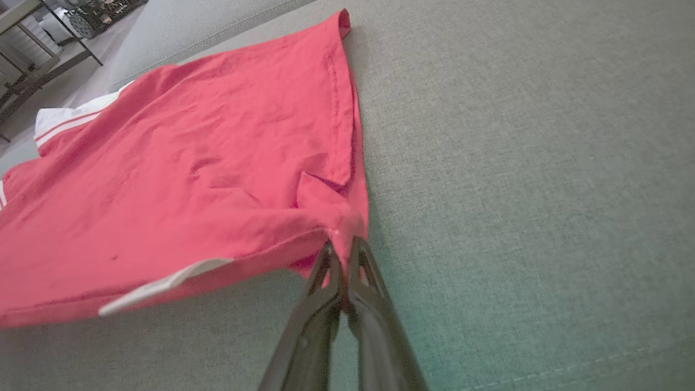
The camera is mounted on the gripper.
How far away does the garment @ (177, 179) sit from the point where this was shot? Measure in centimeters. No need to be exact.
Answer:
23 centimeters
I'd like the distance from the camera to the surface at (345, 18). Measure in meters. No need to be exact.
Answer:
0.31 meters
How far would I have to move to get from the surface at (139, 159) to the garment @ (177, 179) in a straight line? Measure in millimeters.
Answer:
64 millimeters
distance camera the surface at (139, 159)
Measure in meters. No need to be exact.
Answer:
0.27 meters
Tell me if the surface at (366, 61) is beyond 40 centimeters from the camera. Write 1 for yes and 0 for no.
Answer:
0
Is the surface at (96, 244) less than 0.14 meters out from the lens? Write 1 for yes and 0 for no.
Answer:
0
